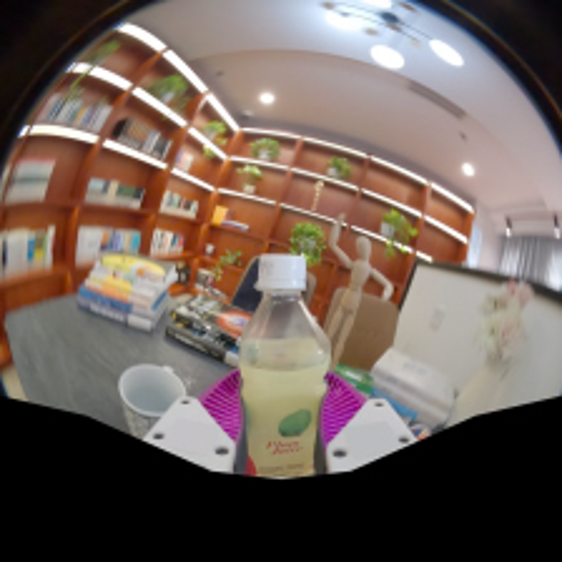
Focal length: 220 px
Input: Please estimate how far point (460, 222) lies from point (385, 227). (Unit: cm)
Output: 122 cm.
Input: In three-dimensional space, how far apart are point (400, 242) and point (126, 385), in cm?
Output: 249 cm.
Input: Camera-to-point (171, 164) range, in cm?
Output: 147 cm.
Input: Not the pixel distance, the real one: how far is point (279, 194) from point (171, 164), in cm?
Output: 126 cm.
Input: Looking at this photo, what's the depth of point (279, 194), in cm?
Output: 236 cm.
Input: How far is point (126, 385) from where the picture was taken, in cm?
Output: 17 cm.
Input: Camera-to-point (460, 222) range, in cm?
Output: 203 cm.
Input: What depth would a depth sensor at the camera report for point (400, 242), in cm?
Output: 212 cm.
